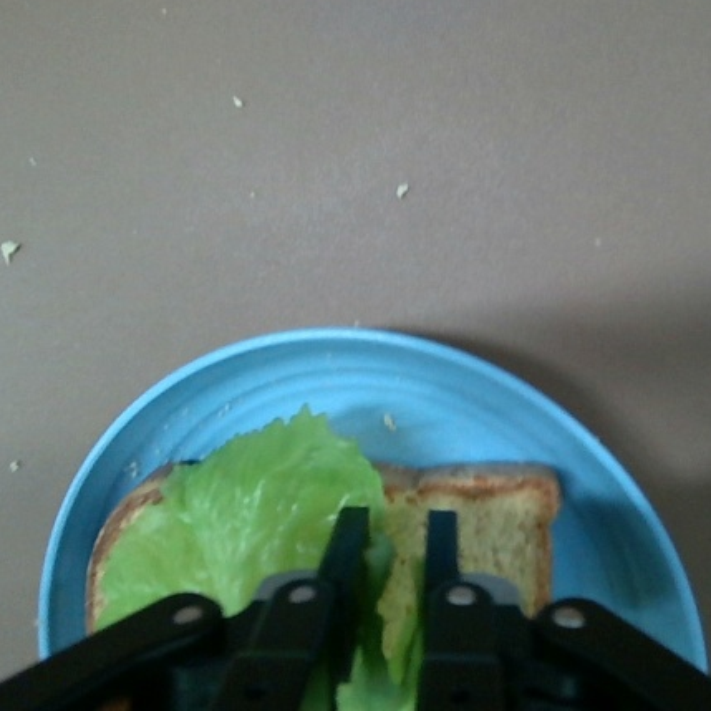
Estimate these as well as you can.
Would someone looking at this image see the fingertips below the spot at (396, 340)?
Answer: Yes
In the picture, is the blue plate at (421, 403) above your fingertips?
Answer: Yes
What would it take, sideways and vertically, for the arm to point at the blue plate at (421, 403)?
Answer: Right: 1 cm, then up: 3 cm
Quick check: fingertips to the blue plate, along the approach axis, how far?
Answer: 3 cm
